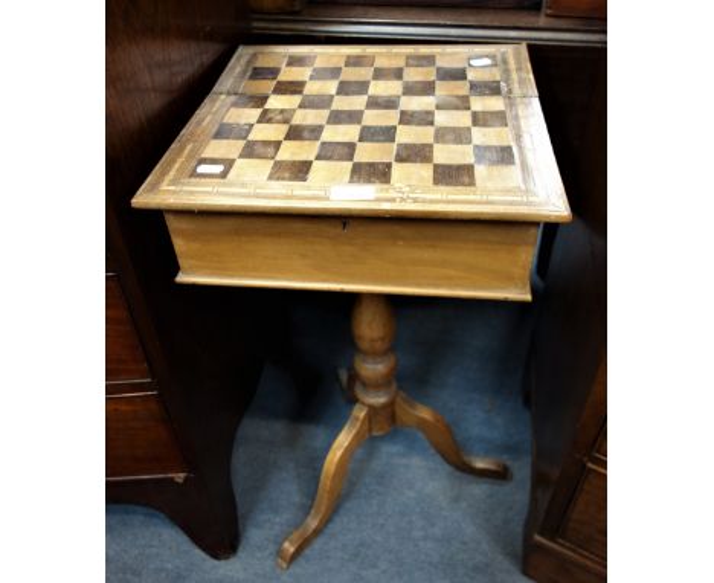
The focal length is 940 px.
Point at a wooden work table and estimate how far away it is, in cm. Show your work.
Pixel: (366, 200)
Edges: (289, 562), (371, 49)
Span in the image = sqrt((371 - 289)**2 + (562 - 49)**2) = 520 px
True span ~ 67.0 cm
Distance = focal length * true span / span in the image = 940 * 67.0 / 520 = 121.1 cm
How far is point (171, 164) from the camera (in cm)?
120.6
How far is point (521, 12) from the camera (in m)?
1.615
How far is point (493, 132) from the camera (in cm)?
124.6
